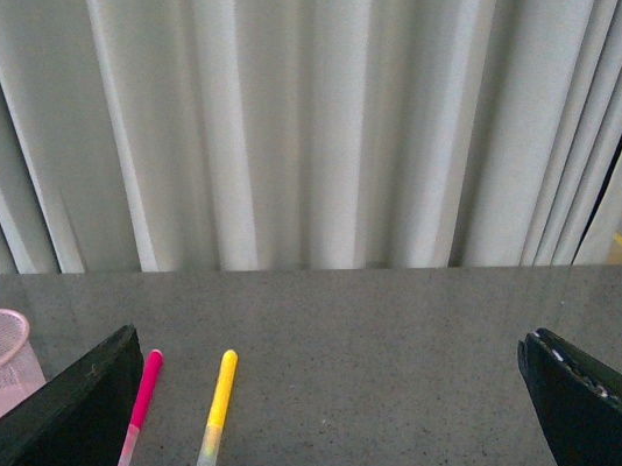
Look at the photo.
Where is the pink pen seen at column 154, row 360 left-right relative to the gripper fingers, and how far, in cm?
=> Roughly 15.0 cm left.
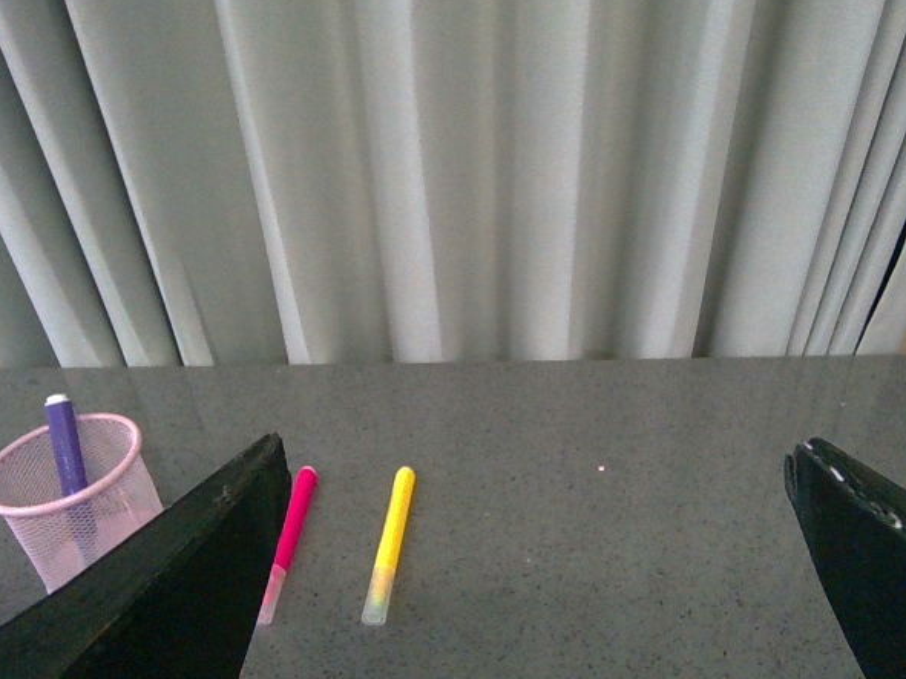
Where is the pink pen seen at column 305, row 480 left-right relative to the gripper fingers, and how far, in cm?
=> Roughly 15.0 cm left.
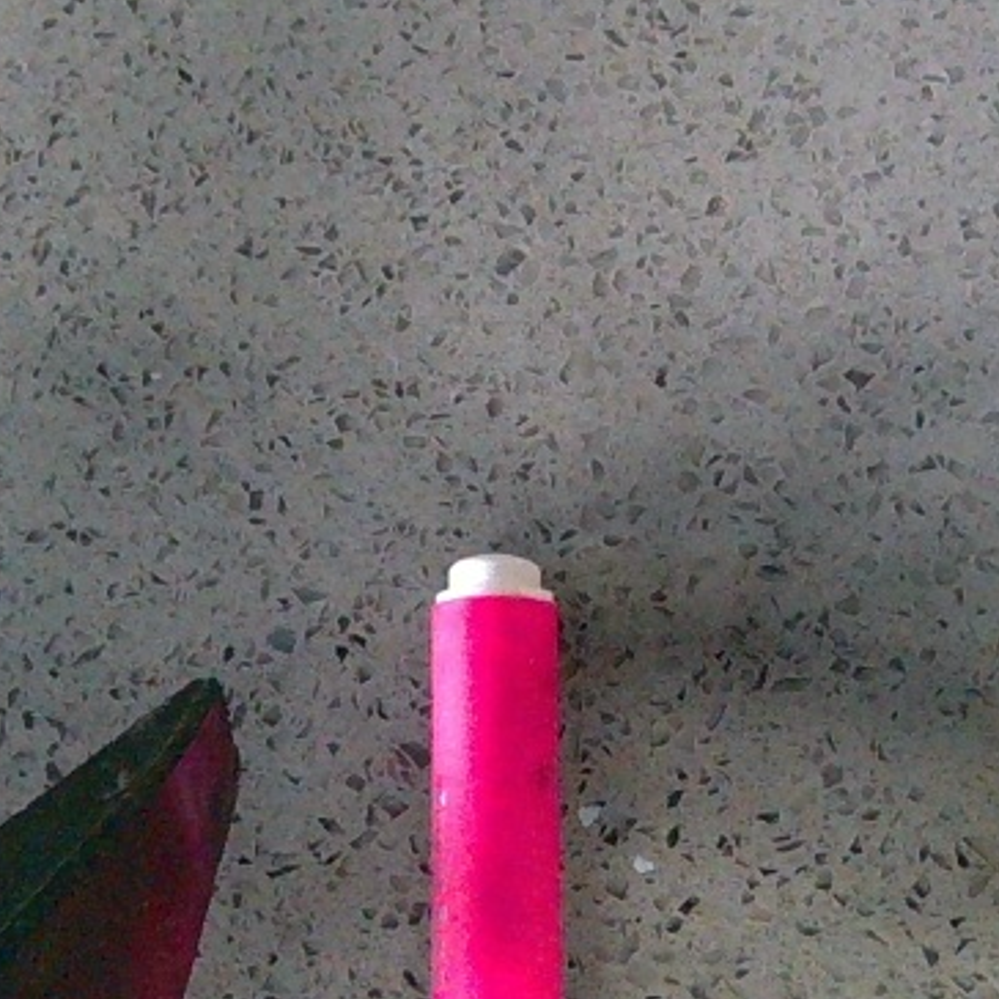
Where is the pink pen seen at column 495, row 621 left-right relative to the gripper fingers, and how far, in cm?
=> Roughly 1.7 cm left.
